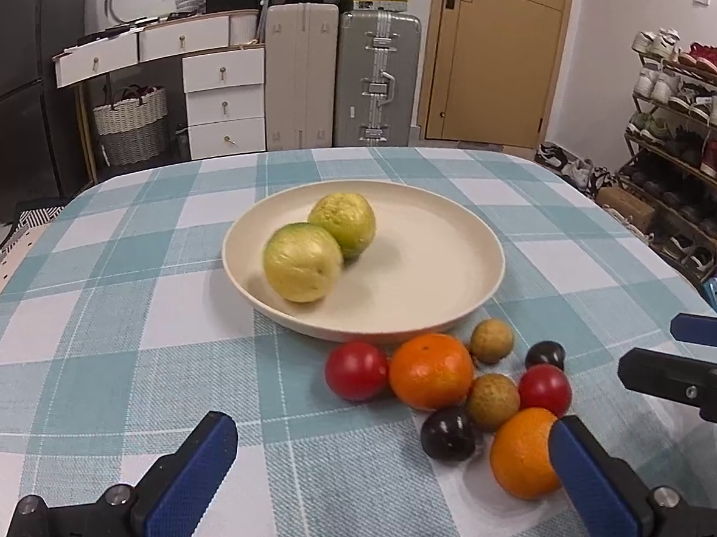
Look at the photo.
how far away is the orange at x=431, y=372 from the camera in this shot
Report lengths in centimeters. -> About 18.6cm.
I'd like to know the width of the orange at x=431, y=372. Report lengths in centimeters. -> About 4.4cm.
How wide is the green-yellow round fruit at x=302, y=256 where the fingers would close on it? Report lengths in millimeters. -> About 53mm.
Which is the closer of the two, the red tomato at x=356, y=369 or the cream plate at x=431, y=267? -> The red tomato.
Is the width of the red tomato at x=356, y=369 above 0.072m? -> No.
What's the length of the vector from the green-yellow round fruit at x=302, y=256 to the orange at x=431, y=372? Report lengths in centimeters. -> About 10.9cm.
